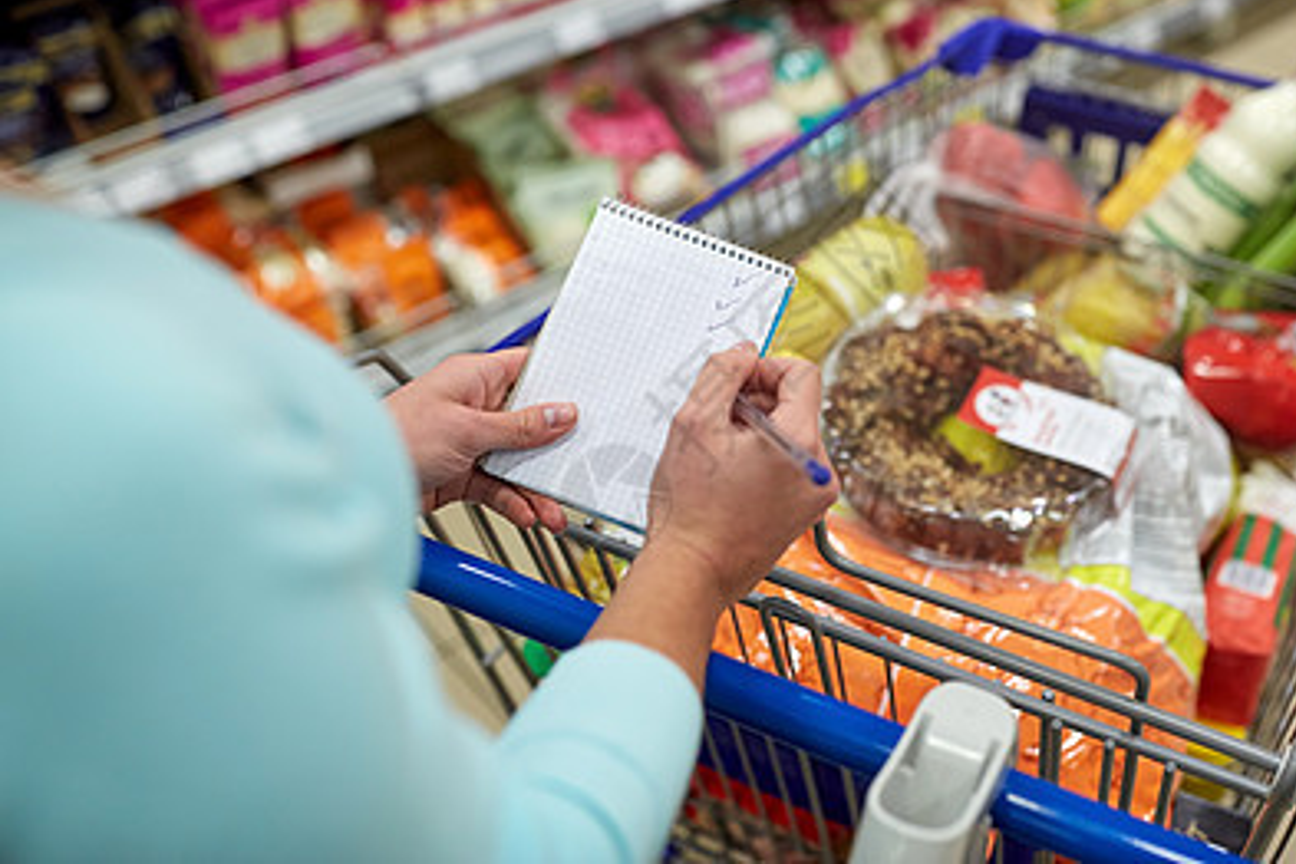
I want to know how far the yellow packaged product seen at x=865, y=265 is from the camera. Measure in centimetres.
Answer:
139.3 centimetres
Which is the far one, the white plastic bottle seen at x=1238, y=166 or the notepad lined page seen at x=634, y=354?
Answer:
the white plastic bottle
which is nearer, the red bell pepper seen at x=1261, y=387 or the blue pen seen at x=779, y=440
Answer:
the blue pen
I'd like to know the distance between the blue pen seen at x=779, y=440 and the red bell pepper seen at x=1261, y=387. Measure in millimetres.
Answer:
583 millimetres
